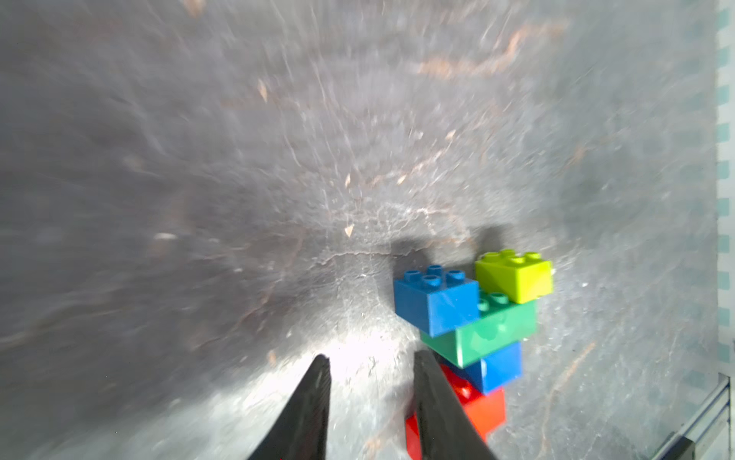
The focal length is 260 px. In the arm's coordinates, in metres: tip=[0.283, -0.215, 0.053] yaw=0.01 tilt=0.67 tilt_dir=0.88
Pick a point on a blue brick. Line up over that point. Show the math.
Blue brick: at (496, 369)
Going straight down, the gripper lands at: (332, 331)
Error right in the image ≈ 0.082 m
Error up in the image ≈ -0.023 m
Image right, in the arm's axes = (cos(yaw), sin(yaw)) = (cos(0.01), sin(0.01)) = (1.000, 0.010)
Image up, in the arm's axes = (-sin(yaw), cos(yaw)) = (-0.010, 1.000)
Move = error right × image right + error up × image up = 0.082 × (1.000, 0.010) + (-0.023) × (-0.010, 1.000) = (0.082, -0.022) m
New position = tip + move = (0.283, -0.215) + (0.082, -0.022) = (0.365, -0.237) m
Distance to move = √(0.082² + (-0.022)²) = 0.085 m
Lined up to begin with (within 0.02 m)? 0.085 ≥ 0.02, so no
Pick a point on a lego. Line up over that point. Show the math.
Lego: at (437, 298)
Going straight down, the gripper lands at: (332, 331)
Error right in the image ≈ 0.042 m
Error up in the image ≈ 0.019 m
Image right, in the arm's axes = (cos(yaw), sin(yaw)) = (cos(0.01), sin(0.01)) = (1.000, 0.010)
Image up, in the arm's axes = (-sin(yaw), cos(yaw)) = (-0.010, 1.000)
Move = error right × image right + error up × image up = 0.042 × (1.000, 0.010) + 0.019 × (-0.010, 1.000) = (0.042, 0.019) m
New position = tip + move = (0.283, -0.215) + (0.042, 0.019) = (0.325, -0.196) m
Distance to move = √(0.042² + 0.019²) = 0.046 m
Lined up to begin with (within 0.02 m)? 0.046 ≥ 0.02, so no
